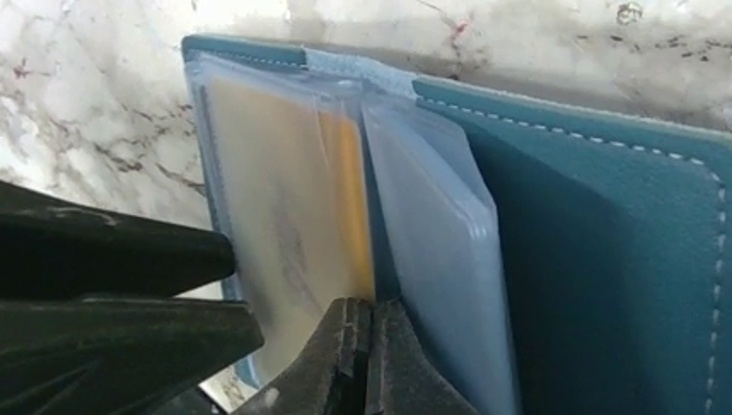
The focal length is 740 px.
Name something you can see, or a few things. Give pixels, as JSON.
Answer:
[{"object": "clear sleeve", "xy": [441, 250]}]

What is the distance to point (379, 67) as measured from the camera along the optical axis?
0.135 metres

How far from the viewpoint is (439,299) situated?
0.401 ft

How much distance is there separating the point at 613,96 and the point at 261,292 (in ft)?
0.337

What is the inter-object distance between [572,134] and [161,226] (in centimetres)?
11.4

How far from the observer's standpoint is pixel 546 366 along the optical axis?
0.123 metres

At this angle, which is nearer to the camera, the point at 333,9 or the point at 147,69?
the point at 333,9

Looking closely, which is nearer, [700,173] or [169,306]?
[700,173]

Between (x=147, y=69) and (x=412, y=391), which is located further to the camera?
(x=147, y=69)

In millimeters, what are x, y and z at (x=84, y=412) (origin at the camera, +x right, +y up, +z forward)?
(-62, -45, 165)

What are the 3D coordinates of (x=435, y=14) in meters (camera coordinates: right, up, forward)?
(0.013, 0.036, 0.139)

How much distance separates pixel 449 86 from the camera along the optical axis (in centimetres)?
12.2

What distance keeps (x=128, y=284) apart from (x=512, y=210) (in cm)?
10.8

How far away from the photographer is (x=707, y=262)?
3.67 inches

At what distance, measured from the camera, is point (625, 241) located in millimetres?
103

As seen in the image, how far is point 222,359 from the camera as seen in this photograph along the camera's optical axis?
176 millimetres

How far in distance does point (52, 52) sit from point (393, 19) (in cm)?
16.3

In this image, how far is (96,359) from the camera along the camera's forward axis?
0.154 m
